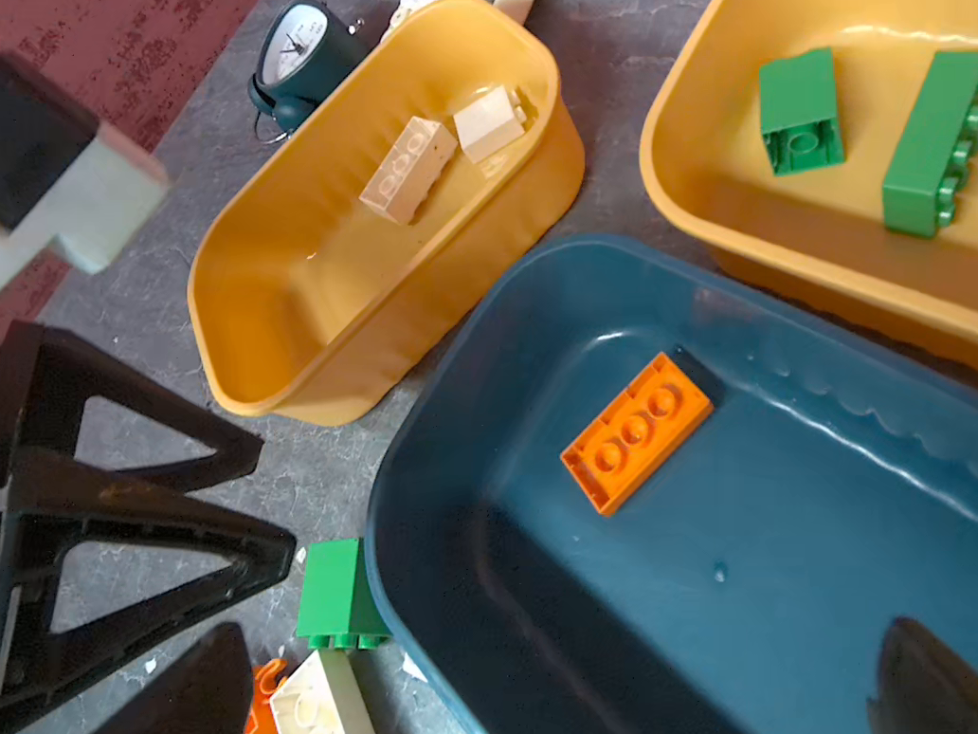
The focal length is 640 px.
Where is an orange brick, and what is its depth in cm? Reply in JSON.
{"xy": [653, 416], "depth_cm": 27.4}
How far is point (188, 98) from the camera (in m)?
0.71
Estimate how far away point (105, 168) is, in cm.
15.6
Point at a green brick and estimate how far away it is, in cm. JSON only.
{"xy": [950, 116], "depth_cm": 24.6}
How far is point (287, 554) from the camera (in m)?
0.20
